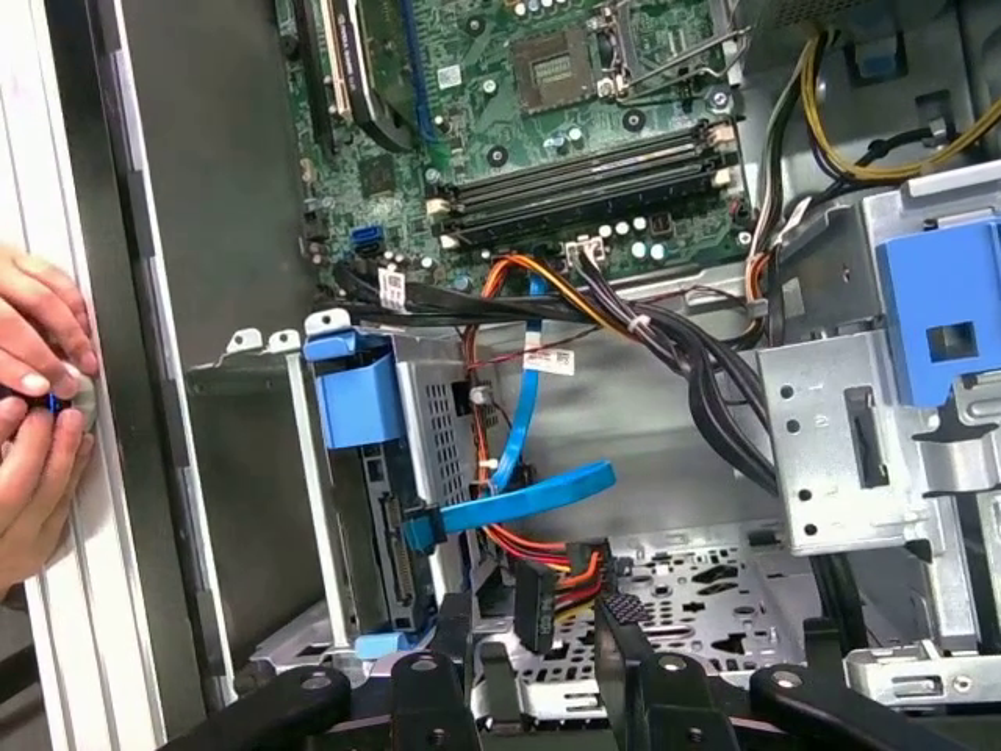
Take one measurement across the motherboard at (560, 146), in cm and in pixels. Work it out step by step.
Physical span ≈ 24.9 cm
Endpoints: (299, 146), (737, 146)
Apparent span = 737 - 299 = 438 px
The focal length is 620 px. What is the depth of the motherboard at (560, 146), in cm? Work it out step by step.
Distance from the camera = focal length * physical span / apparent span = 620 * 24.9 / 438 = 35.2 cm
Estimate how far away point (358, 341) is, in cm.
22.1
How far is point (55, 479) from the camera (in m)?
0.407
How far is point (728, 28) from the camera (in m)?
0.292
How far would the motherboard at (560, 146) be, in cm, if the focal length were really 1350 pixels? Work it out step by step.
Distance from the camera = focal length * physical span / apparent span = 1350 * 24.9 / 438 = 76.7 cm
